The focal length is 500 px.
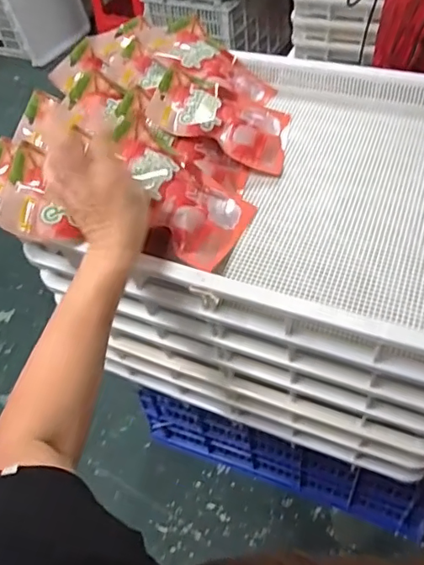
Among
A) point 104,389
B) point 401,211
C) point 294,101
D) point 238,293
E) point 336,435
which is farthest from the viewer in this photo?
point 104,389

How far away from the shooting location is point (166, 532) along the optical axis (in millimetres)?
1217

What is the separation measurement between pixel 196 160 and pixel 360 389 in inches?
14.80

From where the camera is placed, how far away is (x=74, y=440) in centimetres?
47.3

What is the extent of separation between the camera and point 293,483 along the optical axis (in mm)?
1220

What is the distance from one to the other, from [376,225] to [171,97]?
0.36 meters

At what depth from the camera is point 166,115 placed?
717 millimetres

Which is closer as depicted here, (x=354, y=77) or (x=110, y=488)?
(x=354, y=77)

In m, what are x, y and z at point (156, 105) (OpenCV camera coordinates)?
(-0.082, -0.267, 0.732)

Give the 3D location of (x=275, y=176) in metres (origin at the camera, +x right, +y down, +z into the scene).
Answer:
(0.098, -0.164, 0.746)

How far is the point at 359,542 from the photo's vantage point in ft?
3.75

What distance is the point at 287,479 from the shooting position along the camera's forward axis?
4.013ft

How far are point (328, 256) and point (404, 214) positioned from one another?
132 mm

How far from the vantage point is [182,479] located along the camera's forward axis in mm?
1263

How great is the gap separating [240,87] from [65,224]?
39.3 centimetres

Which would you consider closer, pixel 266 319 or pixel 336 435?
pixel 266 319

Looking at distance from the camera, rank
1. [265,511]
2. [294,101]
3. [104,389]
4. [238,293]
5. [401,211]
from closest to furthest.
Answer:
[238,293], [401,211], [294,101], [265,511], [104,389]

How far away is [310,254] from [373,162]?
0.22 metres

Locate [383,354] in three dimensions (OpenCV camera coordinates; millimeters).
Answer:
(184, 74, 540)

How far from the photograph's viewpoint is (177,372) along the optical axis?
0.85m

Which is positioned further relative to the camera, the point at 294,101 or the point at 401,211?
the point at 294,101

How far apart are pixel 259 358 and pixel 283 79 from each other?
498 millimetres

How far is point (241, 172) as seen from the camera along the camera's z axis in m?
0.74
